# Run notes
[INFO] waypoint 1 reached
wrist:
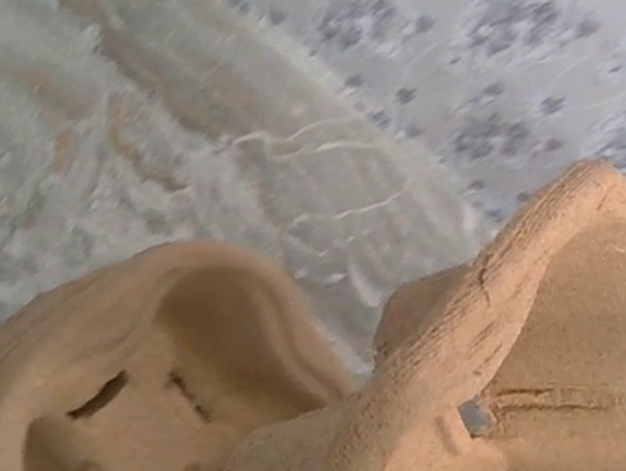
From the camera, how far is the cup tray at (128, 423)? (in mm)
201mm

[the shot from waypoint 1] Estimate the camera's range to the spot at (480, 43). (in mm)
414mm

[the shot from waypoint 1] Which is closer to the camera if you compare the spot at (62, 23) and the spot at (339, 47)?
The spot at (62, 23)

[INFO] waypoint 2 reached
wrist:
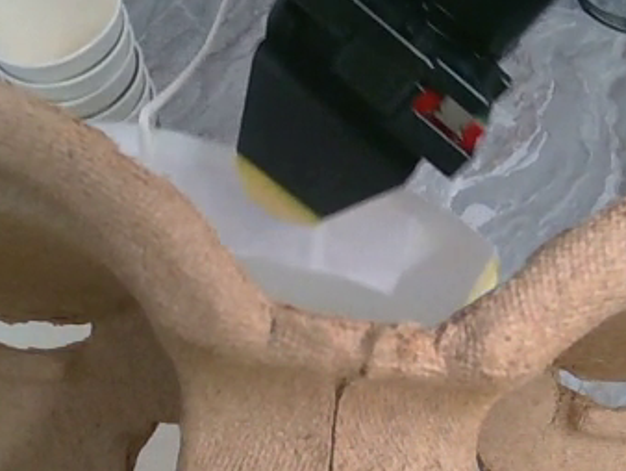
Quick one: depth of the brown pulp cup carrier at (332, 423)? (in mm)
64mm

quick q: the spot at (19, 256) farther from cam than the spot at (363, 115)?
No

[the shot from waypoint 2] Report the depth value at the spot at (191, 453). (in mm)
64mm

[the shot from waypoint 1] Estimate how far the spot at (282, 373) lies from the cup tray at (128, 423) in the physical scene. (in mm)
45mm

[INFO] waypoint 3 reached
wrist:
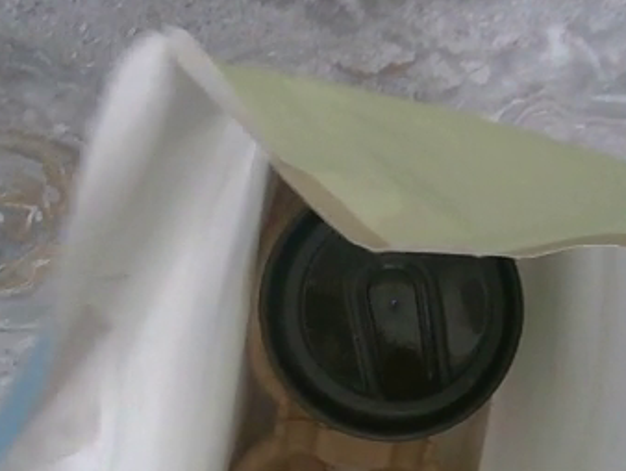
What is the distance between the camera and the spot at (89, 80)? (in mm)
349mm

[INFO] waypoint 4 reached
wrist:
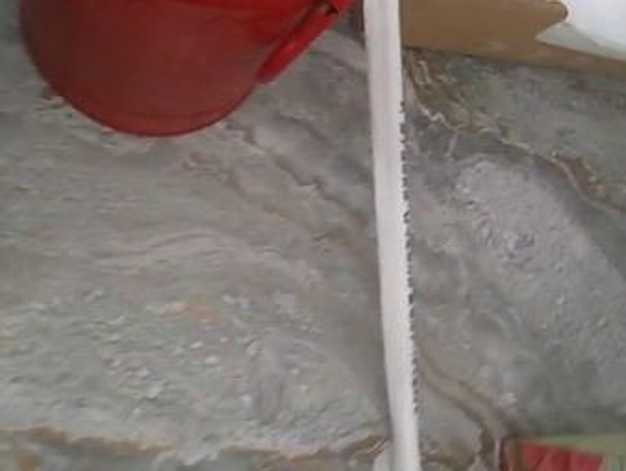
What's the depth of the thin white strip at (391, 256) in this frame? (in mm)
252mm

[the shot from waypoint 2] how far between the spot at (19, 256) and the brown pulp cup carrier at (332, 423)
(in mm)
41mm

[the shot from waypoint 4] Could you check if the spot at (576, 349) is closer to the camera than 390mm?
Yes

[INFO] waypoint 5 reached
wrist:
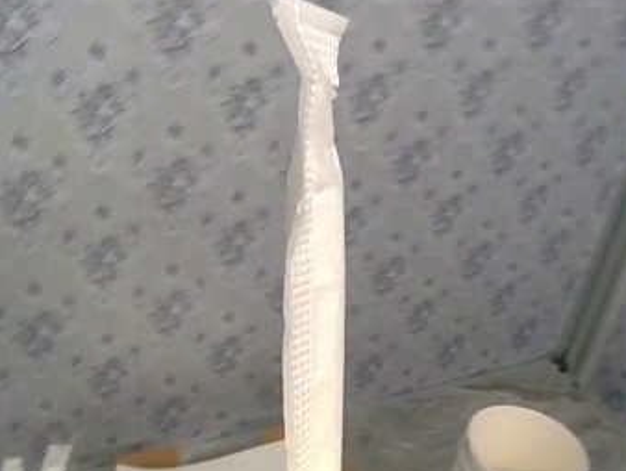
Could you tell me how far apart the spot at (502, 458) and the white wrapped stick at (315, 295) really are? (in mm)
539mm

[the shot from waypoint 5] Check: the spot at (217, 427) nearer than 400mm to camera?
No

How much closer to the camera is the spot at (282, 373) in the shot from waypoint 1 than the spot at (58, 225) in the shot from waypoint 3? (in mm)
138mm

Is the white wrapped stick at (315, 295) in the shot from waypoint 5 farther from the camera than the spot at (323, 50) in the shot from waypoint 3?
No

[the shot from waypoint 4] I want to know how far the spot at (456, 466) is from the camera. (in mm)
284mm

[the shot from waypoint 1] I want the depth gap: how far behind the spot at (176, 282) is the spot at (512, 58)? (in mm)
230mm

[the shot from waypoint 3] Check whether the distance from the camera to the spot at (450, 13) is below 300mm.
No

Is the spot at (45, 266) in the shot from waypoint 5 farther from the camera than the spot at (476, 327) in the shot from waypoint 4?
Yes

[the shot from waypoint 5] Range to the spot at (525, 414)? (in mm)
563mm

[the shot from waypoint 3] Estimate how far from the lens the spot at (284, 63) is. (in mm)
363mm

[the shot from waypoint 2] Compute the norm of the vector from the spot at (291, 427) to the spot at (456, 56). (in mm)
153mm

